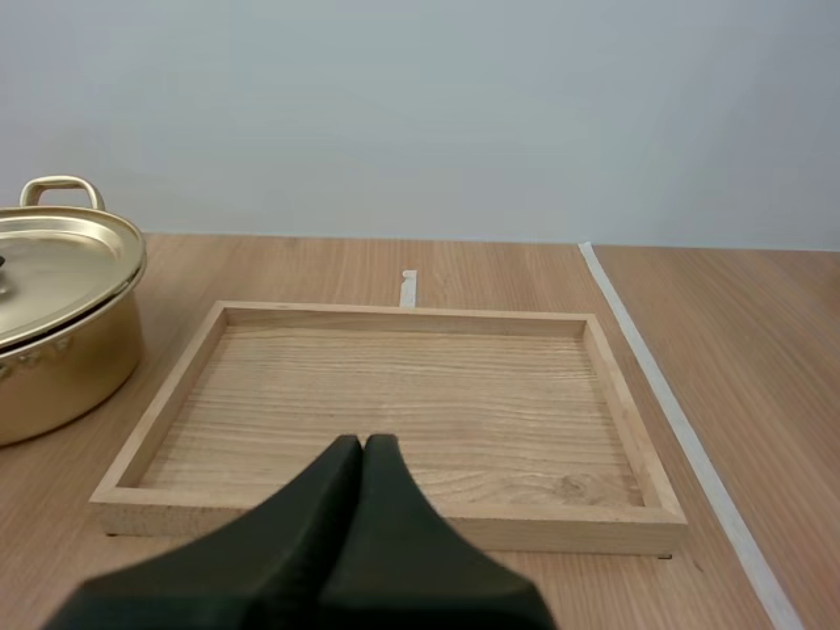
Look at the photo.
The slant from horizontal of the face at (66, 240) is 8 degrees.
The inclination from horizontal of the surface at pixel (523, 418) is 0 degrees.
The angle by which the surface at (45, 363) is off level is 75 degrees.
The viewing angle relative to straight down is 55 degrees.
